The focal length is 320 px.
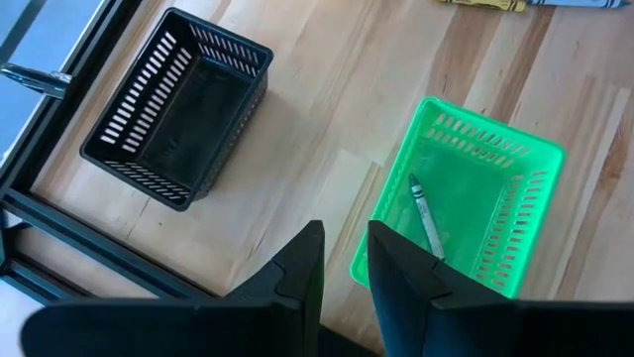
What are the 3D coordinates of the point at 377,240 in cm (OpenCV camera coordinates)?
(1.6, 1.6, 8.7)

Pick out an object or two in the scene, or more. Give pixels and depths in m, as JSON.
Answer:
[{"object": "greenish-grey crayon", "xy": [426, 218], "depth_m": 0.282}]

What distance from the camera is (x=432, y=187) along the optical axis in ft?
0.957

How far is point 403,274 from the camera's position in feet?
0.228

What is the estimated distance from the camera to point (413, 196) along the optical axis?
0.288m

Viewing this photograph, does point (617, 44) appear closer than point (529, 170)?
No

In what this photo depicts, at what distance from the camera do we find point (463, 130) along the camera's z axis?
26.2 cm

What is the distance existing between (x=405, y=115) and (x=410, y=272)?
0.856 feet

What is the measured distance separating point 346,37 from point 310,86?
64 millimetres

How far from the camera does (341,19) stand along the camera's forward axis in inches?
13.01

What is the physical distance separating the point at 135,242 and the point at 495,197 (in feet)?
1.118

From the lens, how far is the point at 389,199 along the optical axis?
0.907 feet

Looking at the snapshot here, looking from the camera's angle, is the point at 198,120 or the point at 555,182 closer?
the point at 555,182

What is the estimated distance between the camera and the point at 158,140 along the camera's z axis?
0.322 m

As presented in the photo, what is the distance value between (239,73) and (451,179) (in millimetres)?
231

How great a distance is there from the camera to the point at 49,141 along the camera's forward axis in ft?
1.074

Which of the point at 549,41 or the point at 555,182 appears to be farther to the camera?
the point at 549,41

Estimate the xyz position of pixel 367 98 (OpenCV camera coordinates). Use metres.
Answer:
(0.047, -0.081, 0.314)
